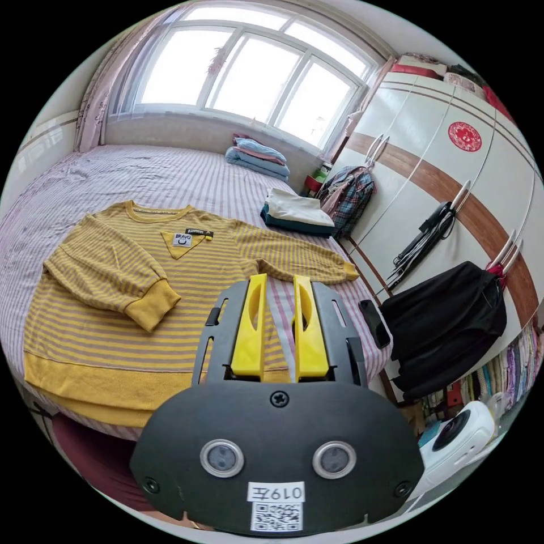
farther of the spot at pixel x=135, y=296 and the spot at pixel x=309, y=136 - the spot at pixel x=309, y=136
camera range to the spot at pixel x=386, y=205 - 1157 mm
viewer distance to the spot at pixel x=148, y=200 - 524 mm
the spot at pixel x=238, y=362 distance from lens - 65 mm
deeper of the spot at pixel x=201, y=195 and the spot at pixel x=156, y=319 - the spot at pixel x=201, y=195
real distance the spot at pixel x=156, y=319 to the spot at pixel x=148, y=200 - 573 mm
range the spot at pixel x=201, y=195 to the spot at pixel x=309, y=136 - 2263 mm
